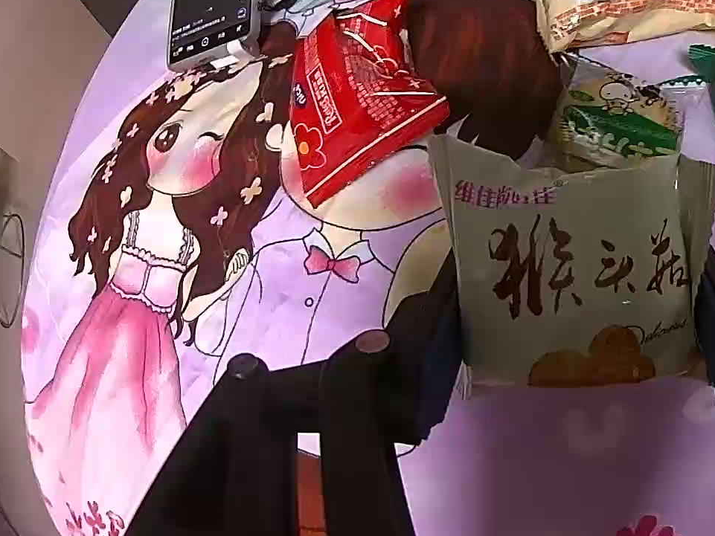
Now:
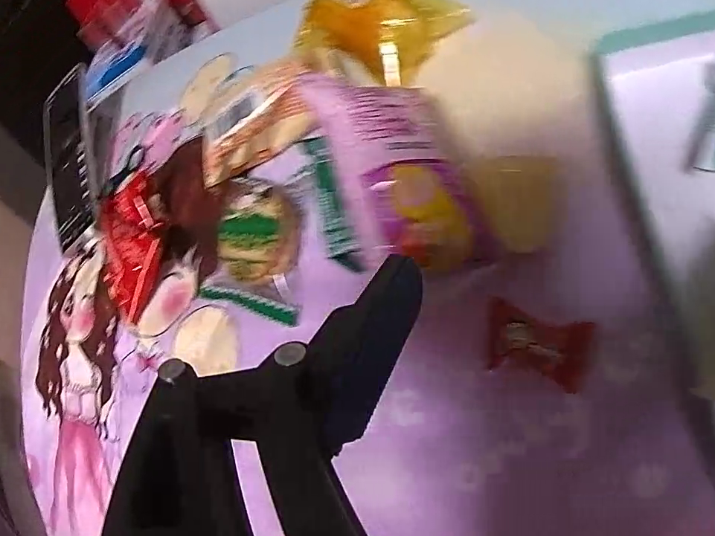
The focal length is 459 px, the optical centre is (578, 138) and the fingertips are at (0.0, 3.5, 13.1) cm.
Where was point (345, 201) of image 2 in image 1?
out of view
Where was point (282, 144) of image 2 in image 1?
[641, 35]
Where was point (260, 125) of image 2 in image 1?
[645, 4]
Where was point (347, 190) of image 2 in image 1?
out of view
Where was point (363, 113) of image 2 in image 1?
out of view
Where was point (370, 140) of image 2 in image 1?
out of view
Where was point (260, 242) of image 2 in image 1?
[644, 153]
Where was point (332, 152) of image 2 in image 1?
out of view
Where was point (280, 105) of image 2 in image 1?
out of view
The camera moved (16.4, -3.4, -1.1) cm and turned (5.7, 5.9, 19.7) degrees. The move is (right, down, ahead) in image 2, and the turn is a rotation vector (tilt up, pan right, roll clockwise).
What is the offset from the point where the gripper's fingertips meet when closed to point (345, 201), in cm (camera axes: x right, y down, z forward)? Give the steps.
Match in image 1: out of view, so can't triangulate
Estimated depth ~ 14.6 cm
Right of the camera ~ -8.2 cm
Down from the camera ~ 2.2 cm
Offset = (right, down, depth) - fingertips = (-8.2, 2.2, 14.6) - (0.0, 3.5, 13.1) = (-8.2, -1.3, 1.5) cm
Would the fingertips close on that exact spot? no
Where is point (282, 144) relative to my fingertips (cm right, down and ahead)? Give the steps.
Match in image 1: (641, 35)
Lens distortion: too large to triangulate
Estimated depth ~ 22.4 cm
Right of the camera ~ -17.0 cm
Down from the camera ~ 0.4 cm
Offset = (right, down, depth) - fingertips = (-17.0, 0.4, 22.4) - (0.0, 3.5, 13.1) = (-17.0, -3.1, 9.3) cm
Would the fingertips close on that exact spot? no
